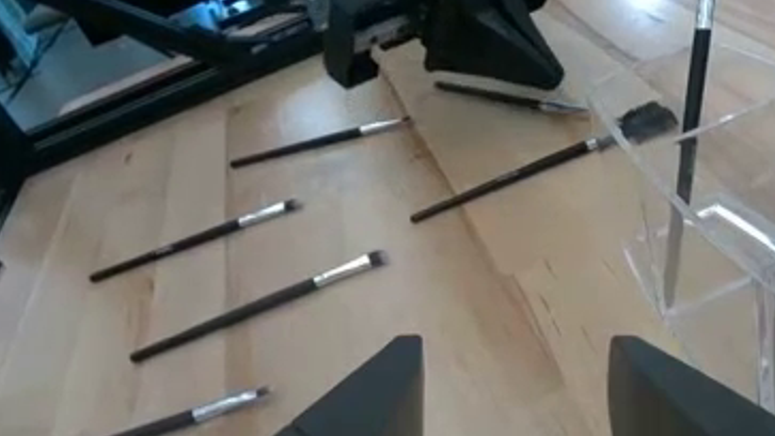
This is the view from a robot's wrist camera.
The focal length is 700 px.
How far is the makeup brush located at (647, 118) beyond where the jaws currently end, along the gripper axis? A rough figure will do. 0.29m
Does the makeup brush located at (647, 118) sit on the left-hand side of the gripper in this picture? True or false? False
